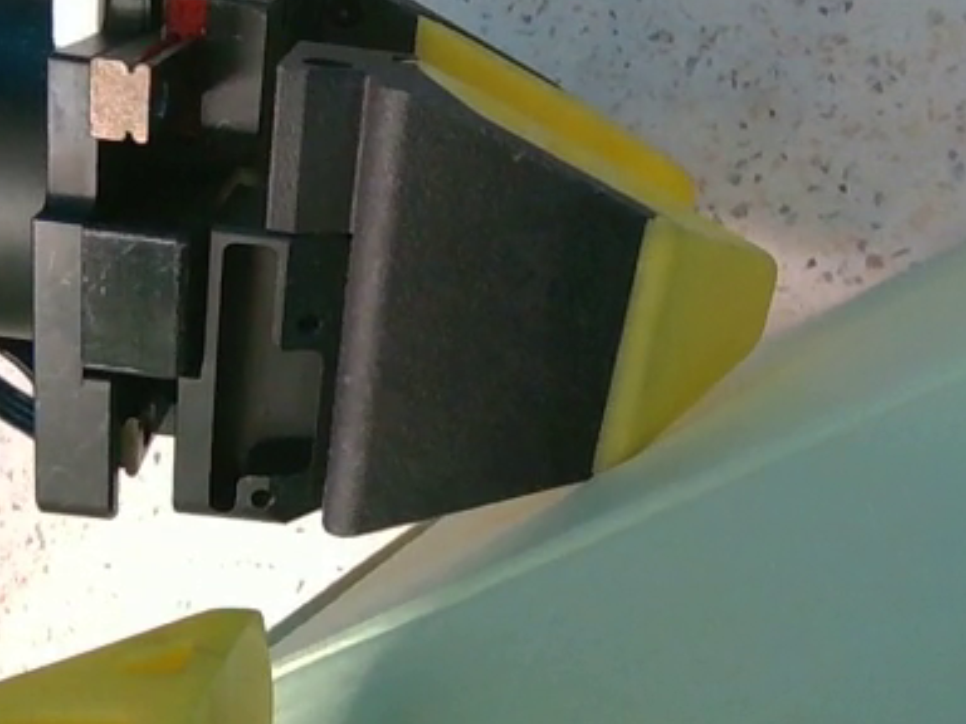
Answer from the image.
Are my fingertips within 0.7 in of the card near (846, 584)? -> no
